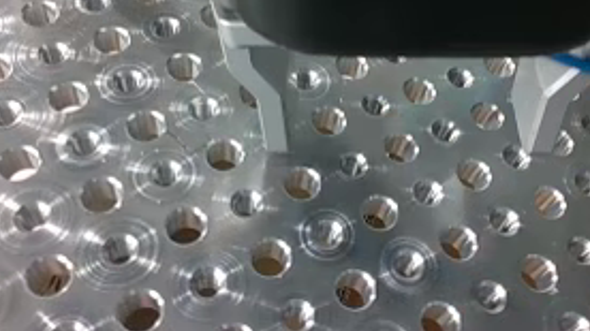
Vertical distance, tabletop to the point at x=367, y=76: 0.0 cm.
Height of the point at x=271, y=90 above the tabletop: 2.9 cm.
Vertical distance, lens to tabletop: 14.0 cm.
